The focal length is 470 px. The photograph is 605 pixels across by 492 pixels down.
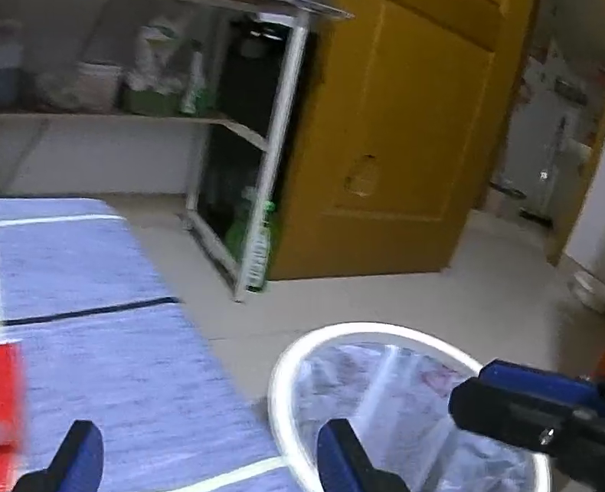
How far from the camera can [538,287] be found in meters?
1.977

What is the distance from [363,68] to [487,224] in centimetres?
185.2

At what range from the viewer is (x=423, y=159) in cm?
139.6

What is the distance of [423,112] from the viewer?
130.7 centimetres

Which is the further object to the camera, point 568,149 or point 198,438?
point 568,149

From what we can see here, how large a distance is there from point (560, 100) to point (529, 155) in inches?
21.86

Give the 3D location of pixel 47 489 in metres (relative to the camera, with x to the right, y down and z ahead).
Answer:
(-0.048, 0.047, 0.072)

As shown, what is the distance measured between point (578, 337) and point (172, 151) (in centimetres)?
163.5

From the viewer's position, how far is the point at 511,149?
3.010 meters

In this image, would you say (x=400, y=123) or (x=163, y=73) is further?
(x=400, y=123)

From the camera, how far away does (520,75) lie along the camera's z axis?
2686mm

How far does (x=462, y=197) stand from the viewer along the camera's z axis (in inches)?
62.98

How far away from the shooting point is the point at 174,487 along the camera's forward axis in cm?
20.0

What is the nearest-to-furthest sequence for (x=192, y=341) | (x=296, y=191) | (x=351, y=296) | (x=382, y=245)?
(x=192, y=341) → (x=296, y=191) → (x=351, y=296) → (x=382, y=245)

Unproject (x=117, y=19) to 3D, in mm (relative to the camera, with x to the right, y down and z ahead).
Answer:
(-458, -624, 1089)

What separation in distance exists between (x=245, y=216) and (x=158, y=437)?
3.210 feet

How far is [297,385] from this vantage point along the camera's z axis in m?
0.358

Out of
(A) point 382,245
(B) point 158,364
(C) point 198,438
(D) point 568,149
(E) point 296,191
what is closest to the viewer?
(C) point 198,438

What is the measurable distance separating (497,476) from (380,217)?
1.088 metres

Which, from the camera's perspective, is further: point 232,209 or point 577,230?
point 577,230

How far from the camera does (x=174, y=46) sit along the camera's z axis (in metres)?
1.055

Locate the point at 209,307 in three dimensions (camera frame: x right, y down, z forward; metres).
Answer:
(-0.222, 0.147, 1.106)

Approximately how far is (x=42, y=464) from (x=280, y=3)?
0.917 meters
